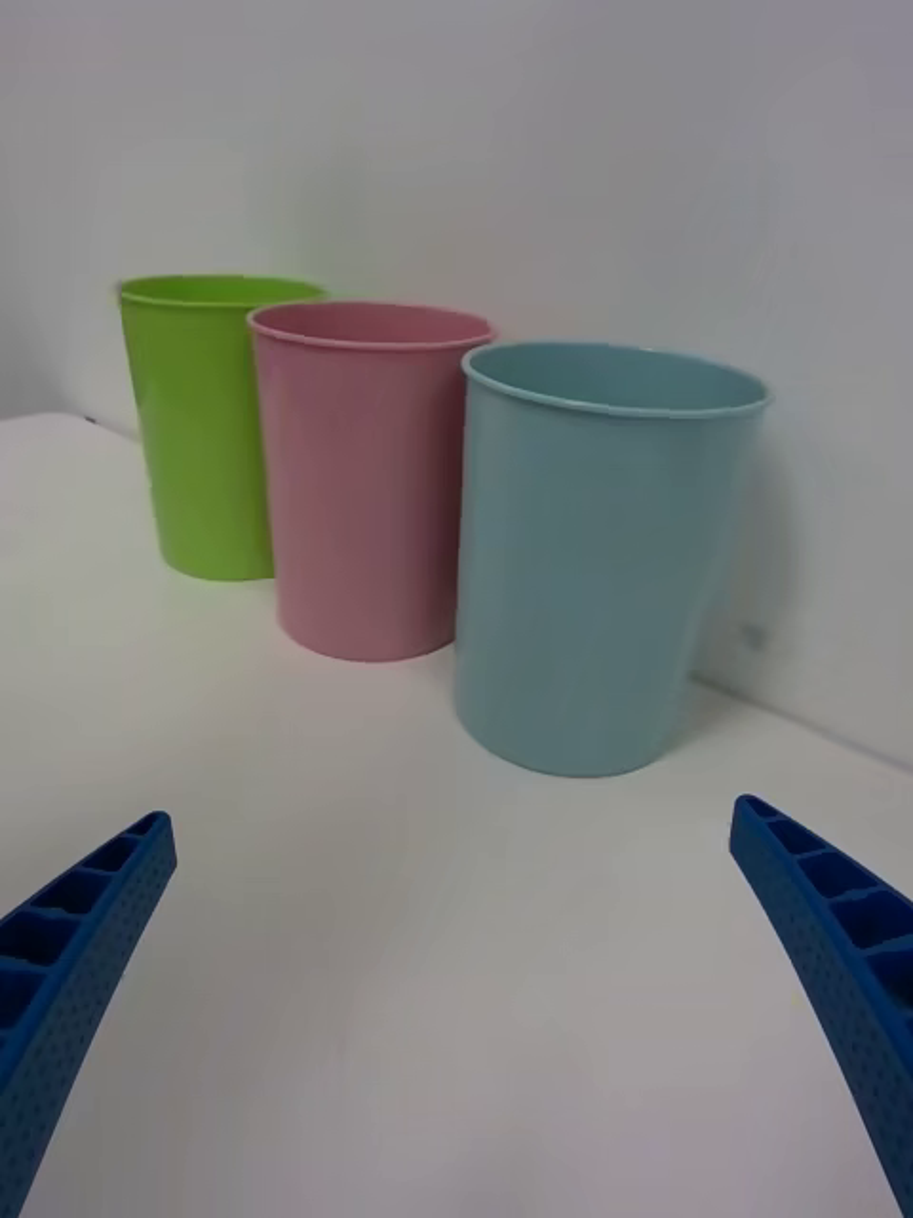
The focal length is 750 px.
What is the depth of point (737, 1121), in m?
0.28
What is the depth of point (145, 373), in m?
0.56
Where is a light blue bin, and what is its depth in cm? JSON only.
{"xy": [598, 522], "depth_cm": 36.2}
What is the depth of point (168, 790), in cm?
42.0
